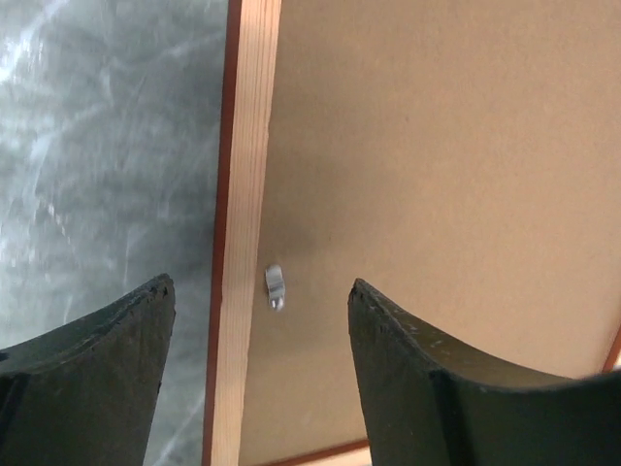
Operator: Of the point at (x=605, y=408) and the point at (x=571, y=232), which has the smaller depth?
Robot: The point at (x=605, y=408).
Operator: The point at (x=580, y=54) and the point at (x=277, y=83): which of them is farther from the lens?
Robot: The point at (x=580, y=54) is farther.
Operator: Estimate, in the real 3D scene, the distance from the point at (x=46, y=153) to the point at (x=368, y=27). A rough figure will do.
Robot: They're about 13 cm apart.
